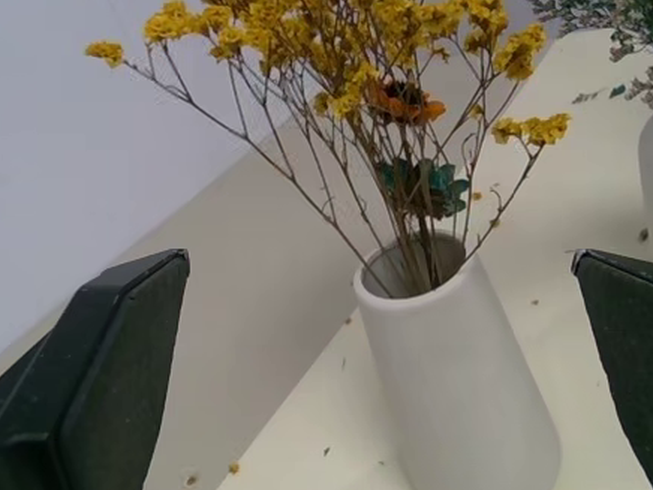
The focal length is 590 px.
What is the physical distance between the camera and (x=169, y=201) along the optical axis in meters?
0.756

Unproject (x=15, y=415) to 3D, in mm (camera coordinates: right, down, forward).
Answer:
(-32, 18, 61)

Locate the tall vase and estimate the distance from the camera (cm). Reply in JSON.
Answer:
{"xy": [454, 393], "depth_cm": 27.2}

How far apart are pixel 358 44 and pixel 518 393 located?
18.4 centimetres

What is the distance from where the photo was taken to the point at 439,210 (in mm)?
262

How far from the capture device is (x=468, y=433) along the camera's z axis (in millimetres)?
281

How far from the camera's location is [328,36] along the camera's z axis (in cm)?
22.0

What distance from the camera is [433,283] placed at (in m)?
0.259

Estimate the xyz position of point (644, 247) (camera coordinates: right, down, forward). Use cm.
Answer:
(21.1, 0.2, 39.0)

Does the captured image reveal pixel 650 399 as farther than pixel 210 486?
No

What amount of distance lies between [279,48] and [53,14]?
0.534 meters

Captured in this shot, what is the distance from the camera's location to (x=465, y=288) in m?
0.256

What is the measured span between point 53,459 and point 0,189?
0.638 meters

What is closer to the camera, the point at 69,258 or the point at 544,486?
the point at 544,486

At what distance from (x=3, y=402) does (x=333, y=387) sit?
343 mm

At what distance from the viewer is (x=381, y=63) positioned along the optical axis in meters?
0.229

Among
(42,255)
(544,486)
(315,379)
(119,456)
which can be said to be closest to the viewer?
(119,456)

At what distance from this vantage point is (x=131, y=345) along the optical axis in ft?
0.252
